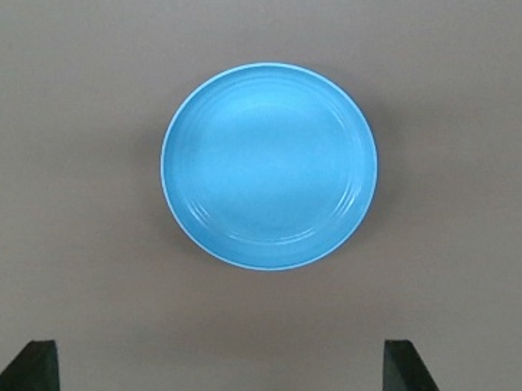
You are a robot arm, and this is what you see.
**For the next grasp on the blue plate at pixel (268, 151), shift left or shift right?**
Right.

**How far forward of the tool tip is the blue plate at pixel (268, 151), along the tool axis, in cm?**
35.8 cm.

